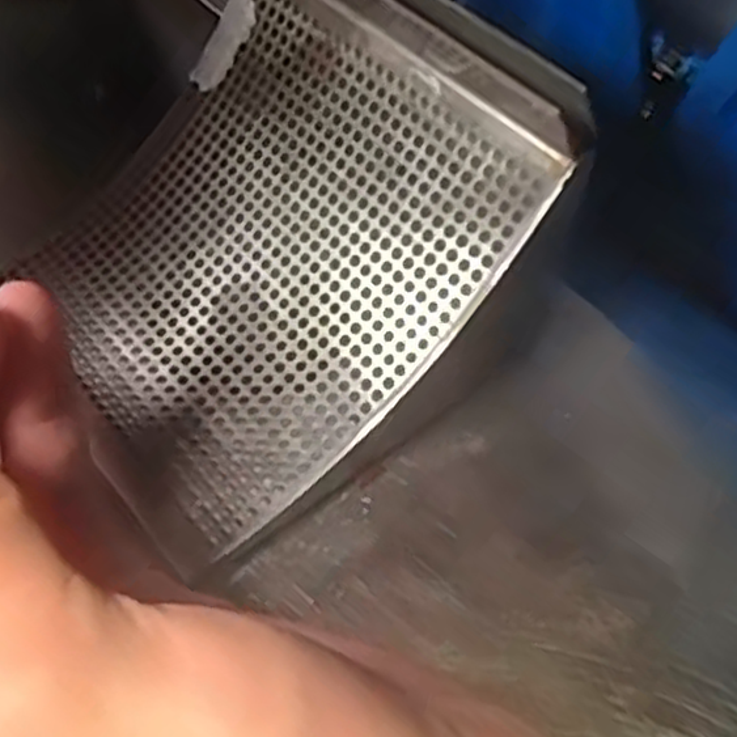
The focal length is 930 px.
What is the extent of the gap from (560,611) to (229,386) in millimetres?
82

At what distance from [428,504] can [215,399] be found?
0.051m

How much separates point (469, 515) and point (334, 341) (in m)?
0.046

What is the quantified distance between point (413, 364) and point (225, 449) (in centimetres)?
4.3

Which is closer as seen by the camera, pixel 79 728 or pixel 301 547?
pixel 79 728

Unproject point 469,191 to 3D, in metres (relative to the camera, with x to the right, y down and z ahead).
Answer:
(0.020, -0.035, 0.187)

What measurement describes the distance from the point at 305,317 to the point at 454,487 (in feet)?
0.159

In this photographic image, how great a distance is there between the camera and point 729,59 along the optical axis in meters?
0.223

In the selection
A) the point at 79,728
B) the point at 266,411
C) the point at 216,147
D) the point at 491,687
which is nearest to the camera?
the point at 79,728

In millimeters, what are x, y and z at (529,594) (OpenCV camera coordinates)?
(32, 45, 187)

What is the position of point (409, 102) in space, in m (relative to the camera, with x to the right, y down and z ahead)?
(0.008, -0.055, 0.194)

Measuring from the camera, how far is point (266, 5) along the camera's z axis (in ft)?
0.706

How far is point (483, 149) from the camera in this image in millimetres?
184

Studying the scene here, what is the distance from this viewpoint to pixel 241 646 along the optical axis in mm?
110

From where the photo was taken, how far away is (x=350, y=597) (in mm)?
185

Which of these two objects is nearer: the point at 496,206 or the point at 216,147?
the point at 496,206

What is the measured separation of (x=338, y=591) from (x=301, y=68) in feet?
0.378

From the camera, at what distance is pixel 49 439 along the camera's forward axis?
6.22 inches

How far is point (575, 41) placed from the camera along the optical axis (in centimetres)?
25.7

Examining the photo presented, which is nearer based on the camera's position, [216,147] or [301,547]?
[301,547]

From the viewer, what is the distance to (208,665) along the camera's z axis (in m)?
0.107

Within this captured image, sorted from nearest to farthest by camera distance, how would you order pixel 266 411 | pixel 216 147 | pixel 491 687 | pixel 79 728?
pixel 79 728 < pixel 491 687 < pixel 266 411 < pixel 216 147

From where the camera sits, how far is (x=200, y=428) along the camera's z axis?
19.7 centimetres
